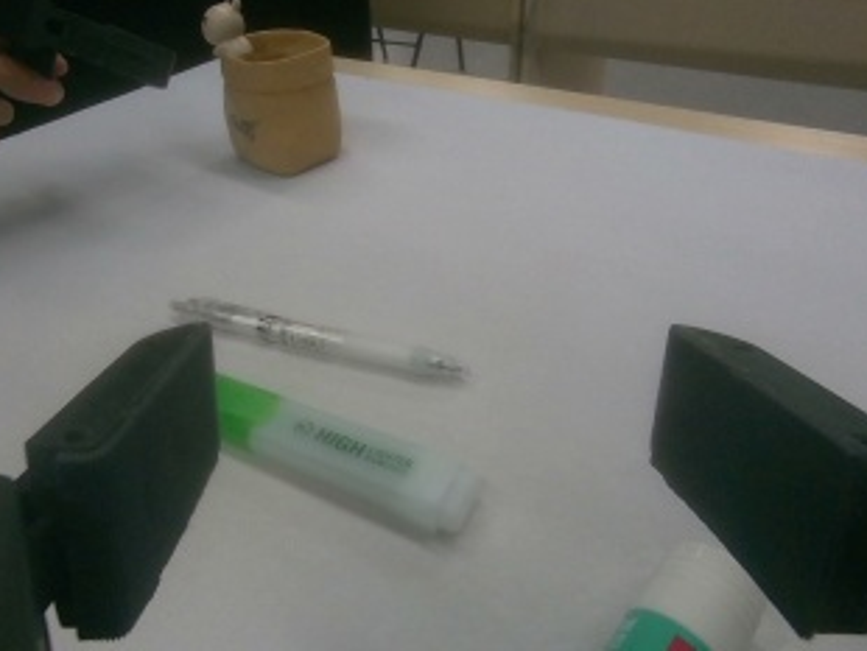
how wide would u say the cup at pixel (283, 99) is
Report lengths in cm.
Maybe 7.4 centimetres.
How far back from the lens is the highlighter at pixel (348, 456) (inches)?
That's 8.1 inches.
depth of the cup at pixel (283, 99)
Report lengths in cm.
The camera is 37.9 centimetres from the cup at pixel (283, 99).
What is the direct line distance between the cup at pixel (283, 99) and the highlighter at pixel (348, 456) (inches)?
Roughly 10.1 inches in a straight line.
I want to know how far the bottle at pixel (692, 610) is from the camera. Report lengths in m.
0.145 metres.
